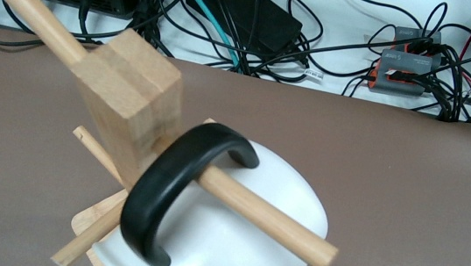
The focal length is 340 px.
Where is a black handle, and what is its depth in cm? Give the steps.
Location: (195, 148)
Endpoints: (131, 248), (233, 131)
Size in the image = sqrt((233 - 131)^2 + (248 - 131)^2) = 155 px
Real size: about 5.6 cm
Depth = focal length * real size / size in the image = 340 * 5.6 / 155 = 12.3 cm
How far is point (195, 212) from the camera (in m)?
0.146
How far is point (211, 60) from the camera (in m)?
0.538
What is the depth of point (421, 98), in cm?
60.6
